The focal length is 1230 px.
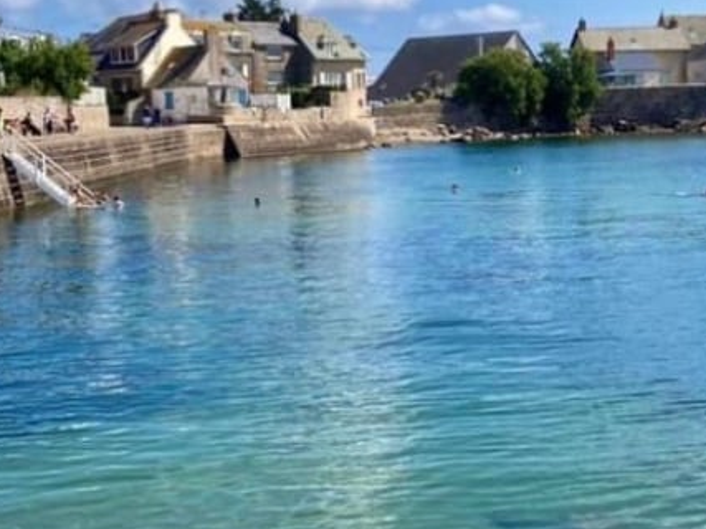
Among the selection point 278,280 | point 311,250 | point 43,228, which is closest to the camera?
point 278,280

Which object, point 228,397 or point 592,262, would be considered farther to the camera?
point 592,262

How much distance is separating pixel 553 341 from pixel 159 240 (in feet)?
59.7

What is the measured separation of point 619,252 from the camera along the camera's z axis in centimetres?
3062

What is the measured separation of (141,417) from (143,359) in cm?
351

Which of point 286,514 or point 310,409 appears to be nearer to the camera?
point 286,514

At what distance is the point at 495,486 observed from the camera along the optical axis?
448 inches

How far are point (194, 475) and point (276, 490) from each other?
962mm

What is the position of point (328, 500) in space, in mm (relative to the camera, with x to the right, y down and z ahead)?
(-224, 2133, 11211)

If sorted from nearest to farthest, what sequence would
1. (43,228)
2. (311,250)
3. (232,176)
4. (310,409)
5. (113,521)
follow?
(113,521), (310,409), (311,250), (43,228), (232,176)

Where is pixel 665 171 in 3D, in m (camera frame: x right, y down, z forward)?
(17.42, -5.21, 68.03)

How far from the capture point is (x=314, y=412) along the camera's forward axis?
1440cm

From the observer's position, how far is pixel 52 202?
47.7 meters

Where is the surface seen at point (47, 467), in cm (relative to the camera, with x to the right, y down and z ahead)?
(-306, 202, 1237)

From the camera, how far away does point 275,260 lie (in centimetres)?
2999

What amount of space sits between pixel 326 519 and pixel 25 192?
39.0 m

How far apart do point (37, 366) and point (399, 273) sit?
11187mm

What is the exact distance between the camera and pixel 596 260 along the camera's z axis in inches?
1145

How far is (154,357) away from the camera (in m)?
17.8

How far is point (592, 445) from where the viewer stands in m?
12.8

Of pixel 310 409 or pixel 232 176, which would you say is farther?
pixel 232 176

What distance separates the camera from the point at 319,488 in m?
11.5

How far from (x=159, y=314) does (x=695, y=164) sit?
5809 centimetres
